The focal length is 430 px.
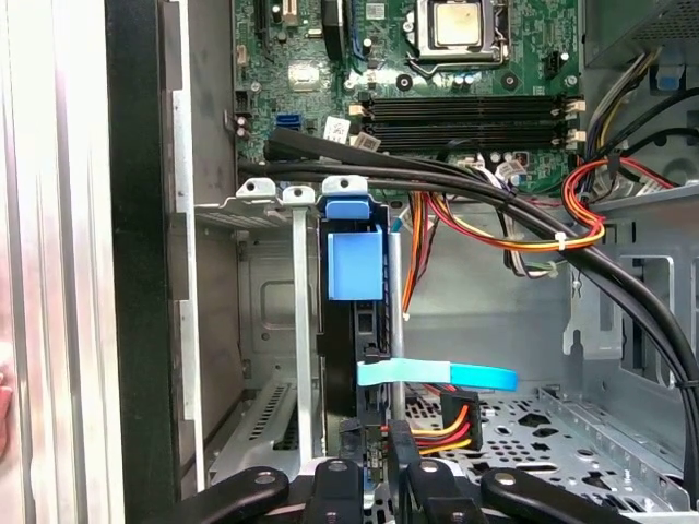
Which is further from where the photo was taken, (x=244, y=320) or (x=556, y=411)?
(x=244, y=320)

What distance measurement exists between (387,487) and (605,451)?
13.7cm

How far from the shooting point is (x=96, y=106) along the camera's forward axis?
0.32 meters

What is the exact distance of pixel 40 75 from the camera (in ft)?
1.05

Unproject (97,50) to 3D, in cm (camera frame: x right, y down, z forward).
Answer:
(-19.0, -16.3, 32.1)

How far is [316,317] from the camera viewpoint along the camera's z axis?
0.17 metres

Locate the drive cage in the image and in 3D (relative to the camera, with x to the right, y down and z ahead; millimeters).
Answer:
[272,195], at (-30, -28, 167)

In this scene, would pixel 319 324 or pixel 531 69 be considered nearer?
pixel 319 324

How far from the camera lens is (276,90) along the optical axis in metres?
0.30

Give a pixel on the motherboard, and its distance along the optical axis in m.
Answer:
(458, 78), 0.300 m

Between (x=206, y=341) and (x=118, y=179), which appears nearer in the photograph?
(x=118, y=179)

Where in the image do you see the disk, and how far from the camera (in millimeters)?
(352, 328), 173 millimeters

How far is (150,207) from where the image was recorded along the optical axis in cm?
15.0

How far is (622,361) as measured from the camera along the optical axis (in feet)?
0.89

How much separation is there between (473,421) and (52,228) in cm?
32.7

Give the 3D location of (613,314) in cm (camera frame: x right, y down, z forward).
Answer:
(16.3, 2.9, 26.5)

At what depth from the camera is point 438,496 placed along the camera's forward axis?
96mm

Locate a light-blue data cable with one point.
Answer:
(437, 377)

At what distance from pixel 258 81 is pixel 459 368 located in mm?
246

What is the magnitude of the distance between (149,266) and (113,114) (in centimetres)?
5.5

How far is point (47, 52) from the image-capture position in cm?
32.1
